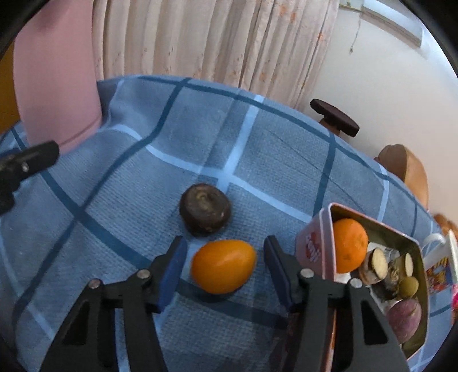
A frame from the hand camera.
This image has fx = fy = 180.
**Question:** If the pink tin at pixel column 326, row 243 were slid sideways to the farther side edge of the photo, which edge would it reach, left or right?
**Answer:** left

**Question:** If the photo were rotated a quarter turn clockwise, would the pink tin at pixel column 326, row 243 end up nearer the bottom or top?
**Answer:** bottom

